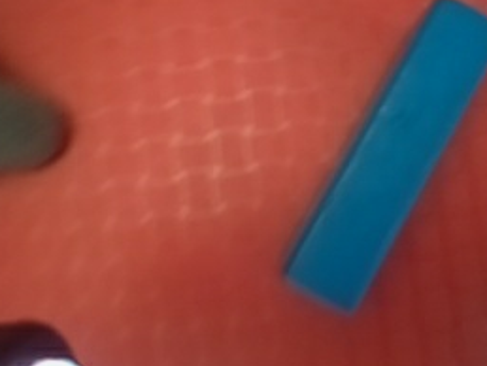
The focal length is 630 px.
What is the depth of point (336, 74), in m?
0.145
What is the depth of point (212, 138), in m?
0.142
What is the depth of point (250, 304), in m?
0.141
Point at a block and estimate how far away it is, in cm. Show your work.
Position in the image: (395, 151)
Opposite edges: (315, 297), (473, 9)
Apparent span = sqrt((473 - 315)^2 + (297 - 9)^2) = 328 px
Real span: about 7.4 cm
Distance from the camera = focal length * real span / apparent span = 630 * 7.4 / 328 = 14.2 cm
